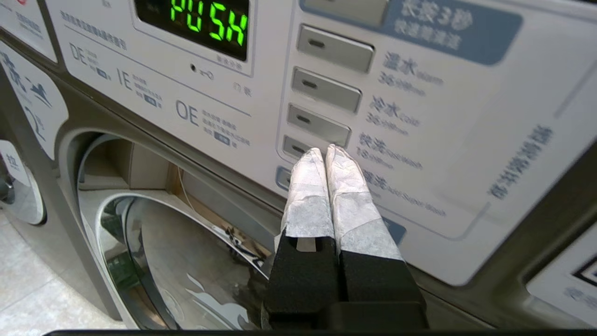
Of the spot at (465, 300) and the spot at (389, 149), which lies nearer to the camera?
the spot at (389, 149)

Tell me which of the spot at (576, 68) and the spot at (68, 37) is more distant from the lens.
the spot at (68, 37)

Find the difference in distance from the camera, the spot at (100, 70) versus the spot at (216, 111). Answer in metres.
around 0.042 metres

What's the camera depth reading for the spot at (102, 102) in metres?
around 0.220 metres

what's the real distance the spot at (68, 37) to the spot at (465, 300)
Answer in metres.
around 0.280 metres

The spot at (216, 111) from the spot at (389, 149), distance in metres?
around 0.089 metres

